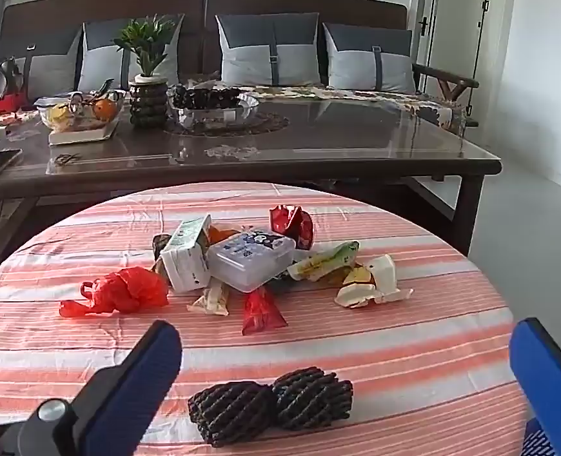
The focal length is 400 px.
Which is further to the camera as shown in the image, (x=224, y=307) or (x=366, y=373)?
(x=224, y=307)

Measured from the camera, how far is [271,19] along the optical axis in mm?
2022

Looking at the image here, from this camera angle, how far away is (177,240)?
1.417ft

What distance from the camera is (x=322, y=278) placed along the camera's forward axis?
44.5cm

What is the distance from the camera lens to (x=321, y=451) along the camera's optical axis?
26.8 centimetres

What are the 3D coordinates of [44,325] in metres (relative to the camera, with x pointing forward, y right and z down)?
(0.369, -0.261, 0.105)

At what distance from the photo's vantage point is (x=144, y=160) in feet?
2.486

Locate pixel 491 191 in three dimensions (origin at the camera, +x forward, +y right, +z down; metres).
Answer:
(2.022, 1.190, -0.208)

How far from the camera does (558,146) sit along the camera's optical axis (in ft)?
7.264

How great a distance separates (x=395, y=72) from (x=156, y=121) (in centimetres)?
167.5

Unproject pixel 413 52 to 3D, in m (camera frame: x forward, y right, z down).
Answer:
(2.227, 0.805, -1.110)

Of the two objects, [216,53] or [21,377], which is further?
[216,53]

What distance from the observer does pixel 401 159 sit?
823 millimetres

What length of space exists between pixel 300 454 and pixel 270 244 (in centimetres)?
22.5

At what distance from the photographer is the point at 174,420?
287mm

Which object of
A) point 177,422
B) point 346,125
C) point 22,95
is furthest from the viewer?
point 22,95

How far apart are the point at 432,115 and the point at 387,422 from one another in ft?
6.135

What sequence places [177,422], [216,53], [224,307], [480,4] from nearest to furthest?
[177,422]
[224,307]
[216,53]
[480,4]

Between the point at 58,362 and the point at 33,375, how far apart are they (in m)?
0.031

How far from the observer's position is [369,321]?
16.07 inches

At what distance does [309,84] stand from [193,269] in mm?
1938

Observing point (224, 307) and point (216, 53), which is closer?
point (224, 307)

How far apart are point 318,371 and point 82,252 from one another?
37.3 cm
